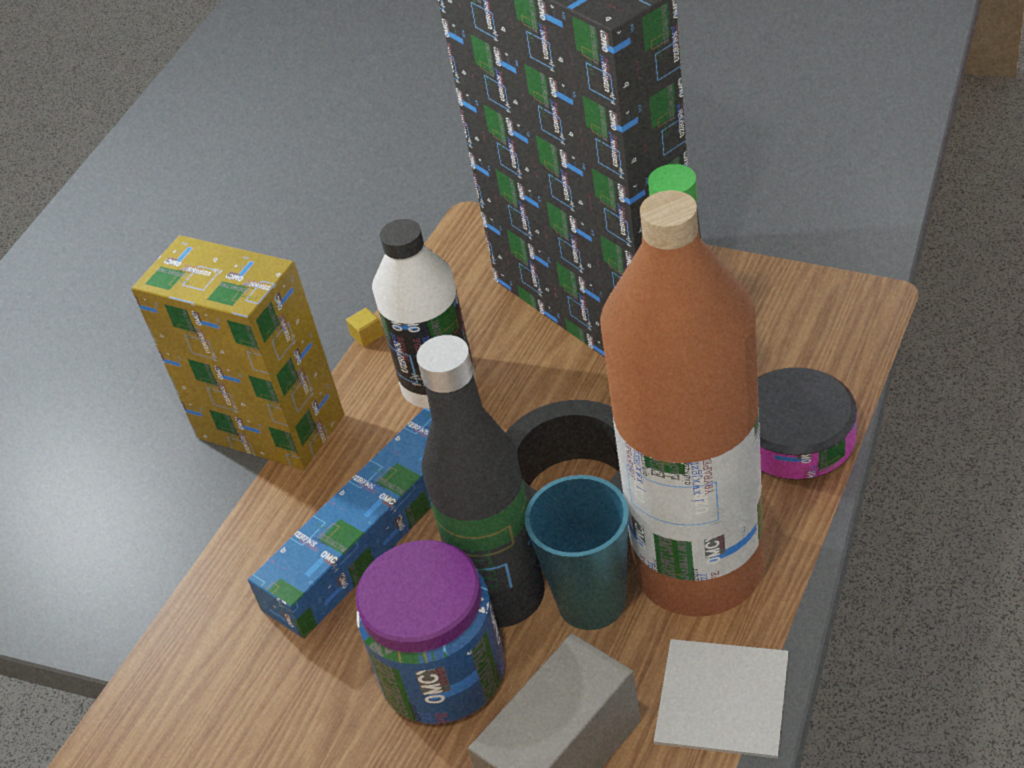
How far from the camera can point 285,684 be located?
3.185ft

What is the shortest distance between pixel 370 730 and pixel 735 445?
0.992 feet

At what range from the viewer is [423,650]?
2.867 feet

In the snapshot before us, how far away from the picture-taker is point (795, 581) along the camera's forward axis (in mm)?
970

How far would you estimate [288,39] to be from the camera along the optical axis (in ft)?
5.080

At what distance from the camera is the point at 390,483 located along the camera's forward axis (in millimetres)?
1032

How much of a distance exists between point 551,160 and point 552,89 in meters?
0.068

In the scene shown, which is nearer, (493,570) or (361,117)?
(493,570)

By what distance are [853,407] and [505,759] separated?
1.204ft

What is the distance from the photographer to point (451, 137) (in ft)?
4.531

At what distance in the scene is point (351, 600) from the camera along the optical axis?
39.84 inches

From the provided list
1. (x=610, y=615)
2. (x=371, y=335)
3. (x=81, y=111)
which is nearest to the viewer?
(x=610, y=615)

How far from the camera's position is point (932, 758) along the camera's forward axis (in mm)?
1554

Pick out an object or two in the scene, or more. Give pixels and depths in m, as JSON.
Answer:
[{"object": "can", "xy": [804, 423], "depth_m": 1.020}, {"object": "cube", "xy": [365, 327], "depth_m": 1.180}]

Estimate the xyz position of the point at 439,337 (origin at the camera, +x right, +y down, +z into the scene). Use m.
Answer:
(-0.042, -0.027, 0.846)

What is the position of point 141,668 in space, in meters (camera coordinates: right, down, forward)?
(-0.254, 0.195, 0.997)

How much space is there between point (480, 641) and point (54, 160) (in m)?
1.962
